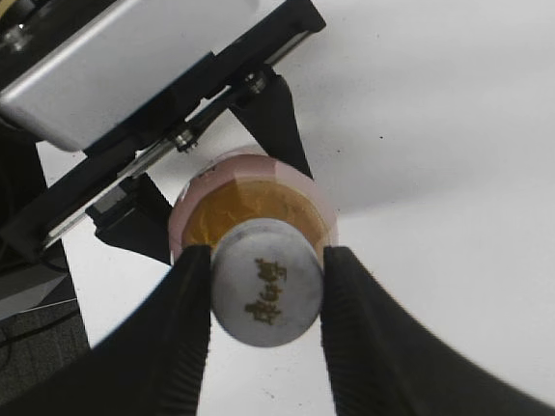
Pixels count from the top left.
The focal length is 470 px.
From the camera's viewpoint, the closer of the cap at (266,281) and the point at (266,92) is the cap at (266,281).
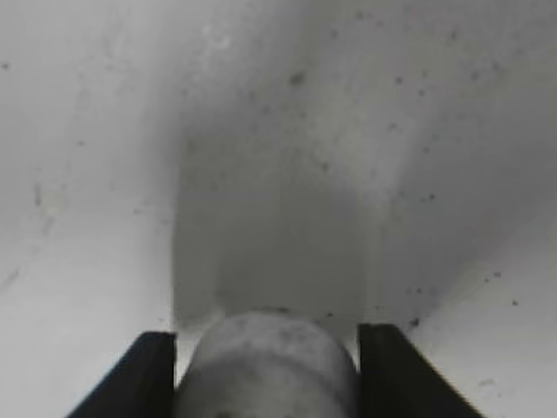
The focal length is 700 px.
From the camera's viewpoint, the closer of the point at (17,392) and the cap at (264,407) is the cap at (264,407).
